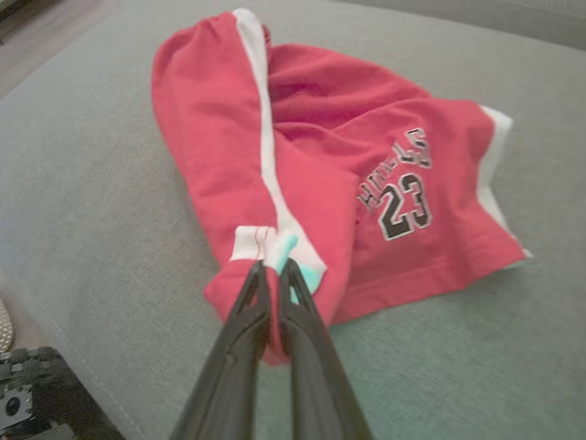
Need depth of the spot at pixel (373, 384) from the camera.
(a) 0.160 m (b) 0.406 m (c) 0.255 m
a
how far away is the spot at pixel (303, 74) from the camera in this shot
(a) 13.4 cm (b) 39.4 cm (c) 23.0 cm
c
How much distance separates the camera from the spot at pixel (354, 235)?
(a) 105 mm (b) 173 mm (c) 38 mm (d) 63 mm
b
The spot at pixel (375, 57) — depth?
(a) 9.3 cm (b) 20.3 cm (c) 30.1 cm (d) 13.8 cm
c
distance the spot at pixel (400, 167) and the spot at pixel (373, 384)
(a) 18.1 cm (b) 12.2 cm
b
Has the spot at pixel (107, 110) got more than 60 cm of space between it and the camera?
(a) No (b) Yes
a
